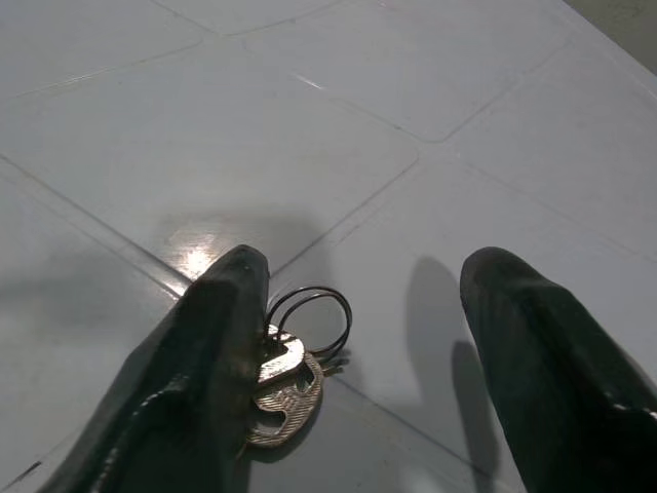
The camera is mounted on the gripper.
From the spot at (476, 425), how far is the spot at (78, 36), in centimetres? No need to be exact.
Roughly 20 cm.

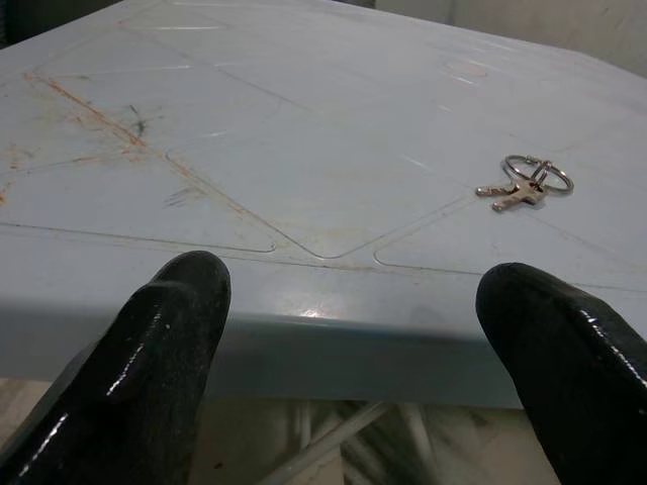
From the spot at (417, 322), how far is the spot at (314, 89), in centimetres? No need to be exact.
Roughly 23 cm.

